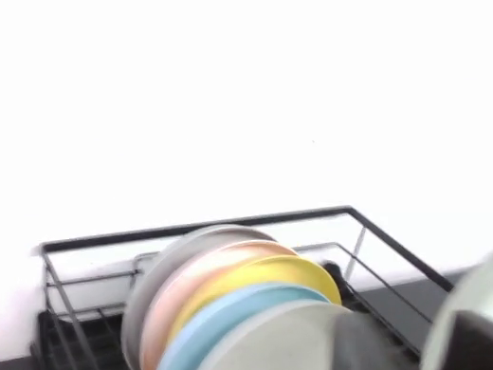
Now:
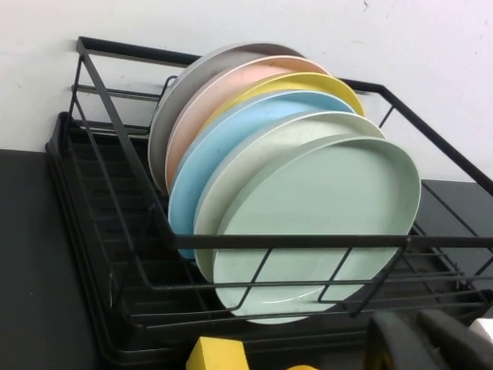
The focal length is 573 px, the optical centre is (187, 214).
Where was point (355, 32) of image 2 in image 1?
[308, 168]
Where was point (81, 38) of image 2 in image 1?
[43, 244]
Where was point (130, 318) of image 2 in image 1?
out of view
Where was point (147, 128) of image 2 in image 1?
[122, 303]
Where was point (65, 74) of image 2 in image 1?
[36, 275]
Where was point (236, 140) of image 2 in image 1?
[202, 347]
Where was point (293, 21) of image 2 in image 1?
[246, 175]
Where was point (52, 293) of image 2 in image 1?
out of view
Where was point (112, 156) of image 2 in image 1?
[95, 342]
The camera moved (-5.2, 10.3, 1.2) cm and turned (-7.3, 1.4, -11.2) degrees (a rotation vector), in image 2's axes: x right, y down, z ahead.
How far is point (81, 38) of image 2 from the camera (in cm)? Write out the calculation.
Match in image 1: (43, 244)
Lens distortion: small
Without the rotation = (43, 244) rotated by (7.3, -1.4, 11.2) degrees = (31, 141)
Shift in y = 141 - 38 = 103 px
Pixels from centre = 141 - 214 = -73 px
Depth = (focal length * move down - pixels from centre * move ahead) / shift = (573 * 10.3 - (-73) * 1.2) / 103 = (5901.9 - (-87.6)) / 103 = 5989.5 / 103 = 58.2 cm
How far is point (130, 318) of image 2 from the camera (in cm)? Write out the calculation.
Match in image 1: out of view, so can't triangulate
Estimated depth: about 43.1 cm
